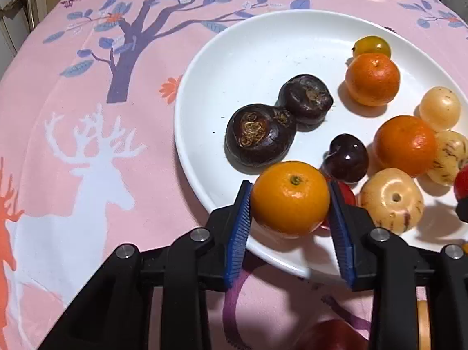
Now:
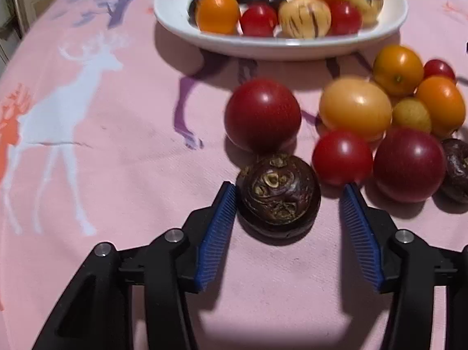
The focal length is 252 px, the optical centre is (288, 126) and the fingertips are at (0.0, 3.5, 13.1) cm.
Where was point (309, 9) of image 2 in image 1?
[403, 211]
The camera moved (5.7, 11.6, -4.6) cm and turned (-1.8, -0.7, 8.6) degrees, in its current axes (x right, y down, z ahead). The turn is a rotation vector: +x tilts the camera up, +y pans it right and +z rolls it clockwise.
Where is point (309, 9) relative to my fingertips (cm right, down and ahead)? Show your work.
Match in image 1: (403, 211)
Lens distortion: too large to triangulate
Depth by eye ≈ 16.9 cm
Right of the camera ≈ 1.5 cm
Down from the camera ≈ -8.5 cm
From the fingertips = (right, down, depth) − fingertips = (1.5, -8.5, 16.9) − (0.0, 3.5, 13.1) = (1.5, -12.0, 3.8) cm
Between the fingers? no
